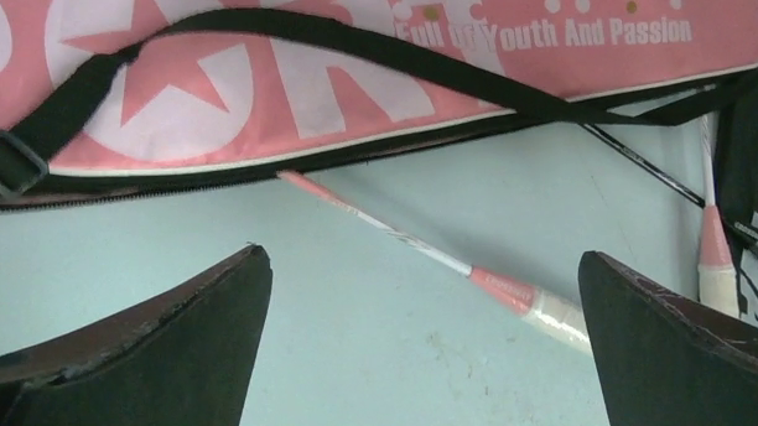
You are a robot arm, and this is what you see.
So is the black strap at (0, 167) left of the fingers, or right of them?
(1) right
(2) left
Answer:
2
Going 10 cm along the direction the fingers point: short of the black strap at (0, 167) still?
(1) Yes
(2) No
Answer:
2
